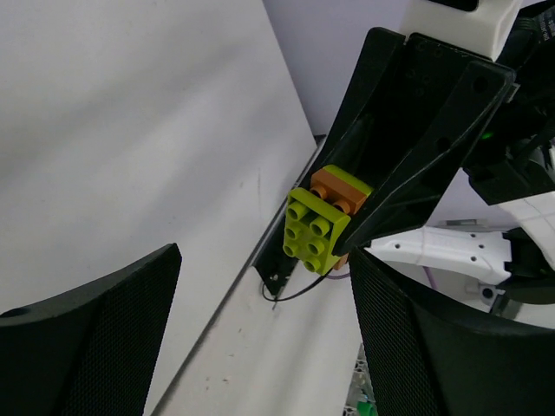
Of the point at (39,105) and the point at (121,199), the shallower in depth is the point at (39,105).
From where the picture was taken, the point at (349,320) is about 855 mm away.
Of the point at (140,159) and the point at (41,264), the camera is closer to the point at (41,264).
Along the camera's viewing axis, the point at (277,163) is 605 mm out.
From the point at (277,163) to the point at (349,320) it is 476 mm.
